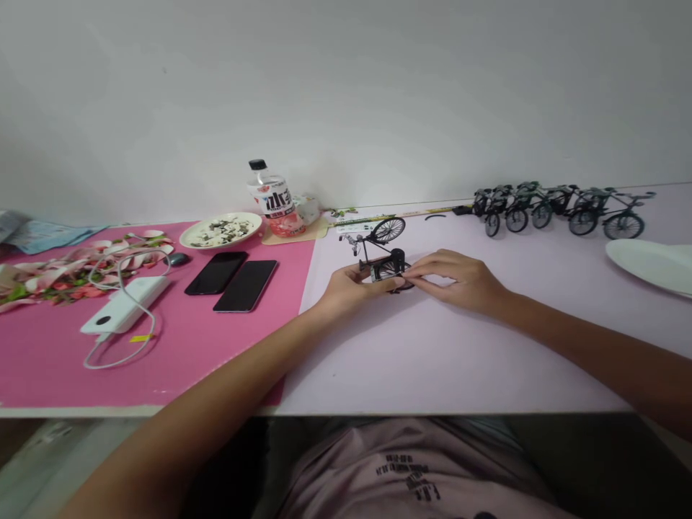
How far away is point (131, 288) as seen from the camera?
0.460 m

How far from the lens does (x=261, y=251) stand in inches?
22.42

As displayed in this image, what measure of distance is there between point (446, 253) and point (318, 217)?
0.434 meters

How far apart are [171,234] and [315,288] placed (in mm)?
605

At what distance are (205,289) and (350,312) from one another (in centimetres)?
32.9

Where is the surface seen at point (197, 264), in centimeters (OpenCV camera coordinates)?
(-35.3, 1.5, 55.7)

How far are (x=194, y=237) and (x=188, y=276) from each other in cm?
15.3

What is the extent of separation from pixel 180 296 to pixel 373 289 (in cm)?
40.5

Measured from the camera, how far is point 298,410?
0.270 m

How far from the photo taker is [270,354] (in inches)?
10.84

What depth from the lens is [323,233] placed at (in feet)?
1.930

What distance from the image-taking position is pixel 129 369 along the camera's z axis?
353 millimetres

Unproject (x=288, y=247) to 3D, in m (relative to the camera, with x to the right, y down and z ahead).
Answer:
(-0.141, -0.041, 0.567)

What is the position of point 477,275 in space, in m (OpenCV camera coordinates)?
(0.158, 0.026, 0.265)

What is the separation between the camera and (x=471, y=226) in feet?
1.767

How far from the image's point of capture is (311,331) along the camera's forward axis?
290 mm

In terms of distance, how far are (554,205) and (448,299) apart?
1.576 ft

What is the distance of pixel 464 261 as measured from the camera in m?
0.283
